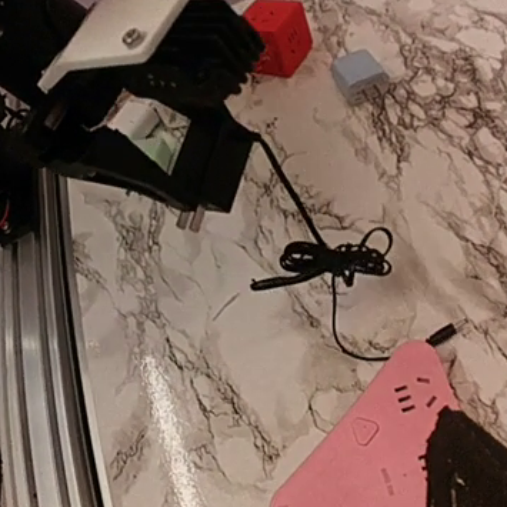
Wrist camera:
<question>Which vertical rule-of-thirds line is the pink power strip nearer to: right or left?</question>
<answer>right</answer>
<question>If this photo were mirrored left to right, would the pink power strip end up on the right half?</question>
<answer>no</answer>
